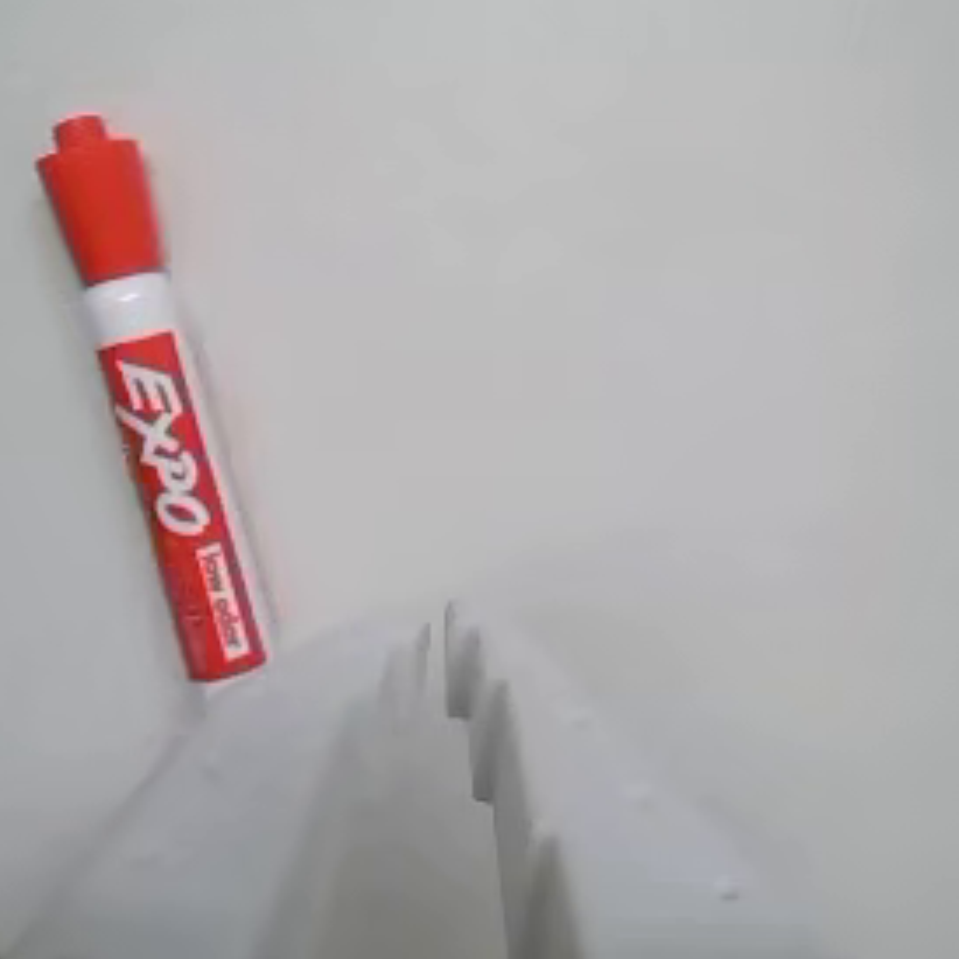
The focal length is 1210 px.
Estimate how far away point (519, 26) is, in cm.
20.7
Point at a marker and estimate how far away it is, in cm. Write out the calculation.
Pixel: (99, 176)
Opposite edges: (113, 410), (200, 384)
Size in the image = sqrt((200 - 113)^2 + (410 - 384)^2) = 91 px
Actual size ≈ 1.5 cm
Distance from the camera = focal length * actual size / size in the image = 1210 * 1.5 / 91 = 19.9 cm
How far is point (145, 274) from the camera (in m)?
0.199
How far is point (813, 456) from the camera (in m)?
0.214
